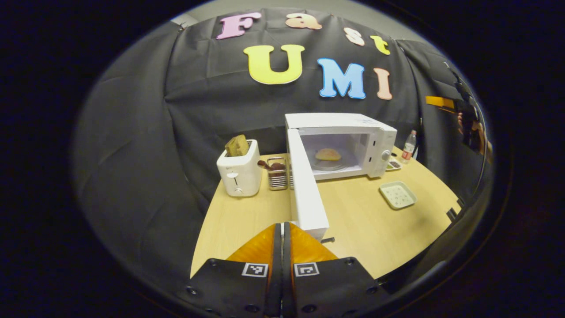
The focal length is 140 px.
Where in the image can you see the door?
(305,190)

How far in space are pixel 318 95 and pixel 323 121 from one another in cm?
35.9

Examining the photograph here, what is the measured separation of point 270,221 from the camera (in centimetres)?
43.3

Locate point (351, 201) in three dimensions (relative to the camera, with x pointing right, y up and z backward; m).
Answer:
(0.262, -0.167, -0.475)

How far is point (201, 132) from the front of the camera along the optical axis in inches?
27.78

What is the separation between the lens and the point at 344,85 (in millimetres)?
698

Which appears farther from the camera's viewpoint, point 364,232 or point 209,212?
point 209,212

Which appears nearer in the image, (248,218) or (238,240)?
(238,240)

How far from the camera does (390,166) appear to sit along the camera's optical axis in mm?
613

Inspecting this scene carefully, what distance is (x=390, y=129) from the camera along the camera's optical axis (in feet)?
1.393

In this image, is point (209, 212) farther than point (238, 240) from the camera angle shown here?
Yes

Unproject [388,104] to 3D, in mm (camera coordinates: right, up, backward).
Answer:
(811, 507, -766)

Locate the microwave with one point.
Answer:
[353, 133]

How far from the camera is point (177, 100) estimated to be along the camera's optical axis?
1.838 ft

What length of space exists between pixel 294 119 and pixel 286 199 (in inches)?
14.43

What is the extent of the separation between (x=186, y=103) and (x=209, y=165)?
465mm

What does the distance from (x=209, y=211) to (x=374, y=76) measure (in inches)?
50.86

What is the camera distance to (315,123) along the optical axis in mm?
473

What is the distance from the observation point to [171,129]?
600 millimetres

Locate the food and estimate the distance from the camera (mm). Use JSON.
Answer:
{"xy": [328, 153], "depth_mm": 650}
